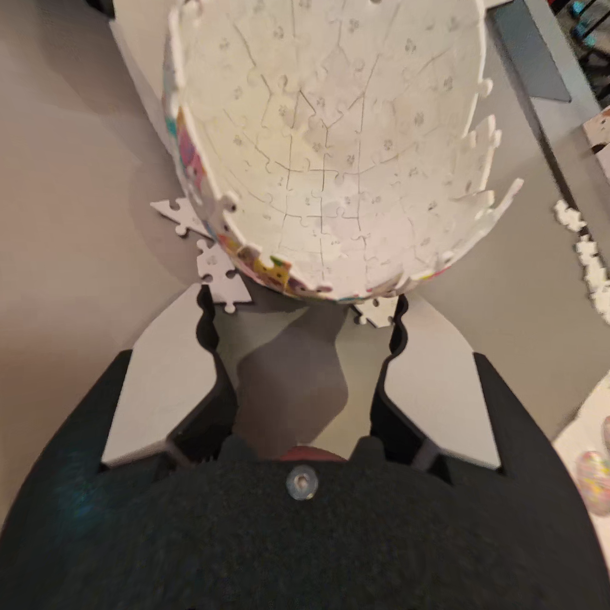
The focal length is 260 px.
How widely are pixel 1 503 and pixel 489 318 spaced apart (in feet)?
0.994

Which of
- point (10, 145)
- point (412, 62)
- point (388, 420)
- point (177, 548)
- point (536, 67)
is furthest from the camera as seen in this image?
point (536, 67)

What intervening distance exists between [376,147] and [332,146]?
0.95 inches

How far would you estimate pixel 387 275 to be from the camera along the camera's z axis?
0.101 meters

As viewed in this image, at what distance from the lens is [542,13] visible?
0.380 meters

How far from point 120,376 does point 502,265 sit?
0.283 m

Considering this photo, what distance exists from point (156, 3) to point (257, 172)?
0.067 m

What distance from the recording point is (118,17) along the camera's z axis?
0.097 meters

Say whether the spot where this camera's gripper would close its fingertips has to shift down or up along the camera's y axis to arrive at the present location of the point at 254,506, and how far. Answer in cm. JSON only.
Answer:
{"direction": "down", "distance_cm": 4.6}

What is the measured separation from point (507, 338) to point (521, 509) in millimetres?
204

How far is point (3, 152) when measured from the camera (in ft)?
0.436

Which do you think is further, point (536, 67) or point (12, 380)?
point (536, 67)

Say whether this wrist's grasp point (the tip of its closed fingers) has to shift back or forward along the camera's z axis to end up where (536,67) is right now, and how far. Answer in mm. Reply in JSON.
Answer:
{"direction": "forward", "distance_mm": 193}

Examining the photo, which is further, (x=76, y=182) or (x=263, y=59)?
(x=76, y=182)

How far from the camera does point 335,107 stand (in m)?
0.134

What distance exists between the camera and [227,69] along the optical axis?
0.102 m

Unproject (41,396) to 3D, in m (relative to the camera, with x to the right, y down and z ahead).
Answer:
(-0.120, 0.041, 0.116)

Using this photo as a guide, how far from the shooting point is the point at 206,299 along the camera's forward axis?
0.383ft

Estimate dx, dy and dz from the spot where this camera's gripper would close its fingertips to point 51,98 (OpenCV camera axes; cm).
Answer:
(-14.4, -10.8, 0.3)

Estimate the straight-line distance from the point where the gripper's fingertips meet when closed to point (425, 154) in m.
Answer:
0.086

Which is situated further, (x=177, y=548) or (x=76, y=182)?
(x=76, y=182)

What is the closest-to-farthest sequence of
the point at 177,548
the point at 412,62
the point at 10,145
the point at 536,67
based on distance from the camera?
the point at 177,548 < the point at 412,62 < the point at 10,145 < the point at 536,67

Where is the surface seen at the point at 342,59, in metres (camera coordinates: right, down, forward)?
(0.017, -0.114, 0.119)

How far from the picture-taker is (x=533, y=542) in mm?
45

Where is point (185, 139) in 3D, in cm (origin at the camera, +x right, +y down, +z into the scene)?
(-3.4, -4.8, 7.4)

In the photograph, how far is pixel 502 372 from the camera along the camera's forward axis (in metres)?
0.200

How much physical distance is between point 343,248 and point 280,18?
9.8 centimetres
